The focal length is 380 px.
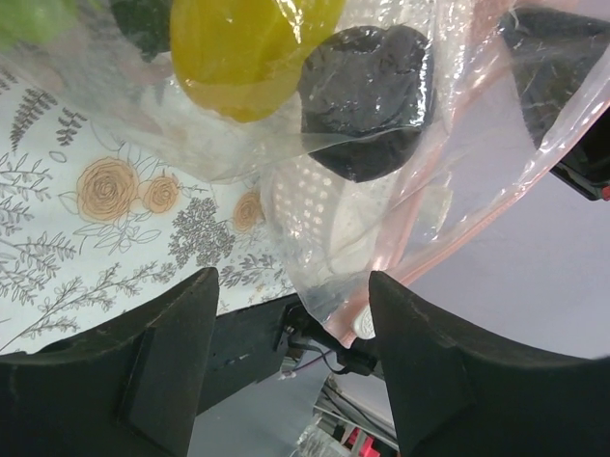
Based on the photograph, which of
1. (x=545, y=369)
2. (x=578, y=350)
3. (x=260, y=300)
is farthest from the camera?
(x=578, y=350)

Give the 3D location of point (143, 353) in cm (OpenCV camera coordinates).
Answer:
(-3.3, 2.5, 7.5)

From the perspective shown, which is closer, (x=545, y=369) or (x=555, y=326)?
(x=545, y=369)

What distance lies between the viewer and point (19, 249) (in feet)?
0.615

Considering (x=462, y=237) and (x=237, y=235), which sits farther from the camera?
(x=237, y=235)

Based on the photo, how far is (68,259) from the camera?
0.213 m

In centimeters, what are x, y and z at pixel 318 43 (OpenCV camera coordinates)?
(0.5, -6.8, 13.9)

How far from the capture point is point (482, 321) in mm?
760

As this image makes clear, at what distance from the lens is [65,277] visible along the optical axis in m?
0.214

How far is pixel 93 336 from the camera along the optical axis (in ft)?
0.256

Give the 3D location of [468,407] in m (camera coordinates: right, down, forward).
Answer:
(0.027, 0.030, 0.063)

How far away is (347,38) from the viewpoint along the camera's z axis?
5.42 inches

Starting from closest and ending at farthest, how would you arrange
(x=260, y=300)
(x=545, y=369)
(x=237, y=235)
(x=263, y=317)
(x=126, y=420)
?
1. (x=545, y=369)
2. (x=126, y=420)
3. (x=237, y=235)
4. (x=260, y=300)
5. (x=263, y=317)

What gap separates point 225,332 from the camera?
397mm

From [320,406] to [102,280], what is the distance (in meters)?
0.778

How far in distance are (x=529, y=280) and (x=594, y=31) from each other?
66.2 centimetres

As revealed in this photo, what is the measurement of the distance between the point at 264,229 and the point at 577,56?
28.8cm

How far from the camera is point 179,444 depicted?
0.099 metres

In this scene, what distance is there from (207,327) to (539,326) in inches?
30.37

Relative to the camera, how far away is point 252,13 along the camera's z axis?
12.9 centimetres

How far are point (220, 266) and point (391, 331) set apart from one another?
10.13 inches

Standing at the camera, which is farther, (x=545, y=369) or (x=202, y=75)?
(x=202, y=75)

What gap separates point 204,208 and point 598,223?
70.4 cm
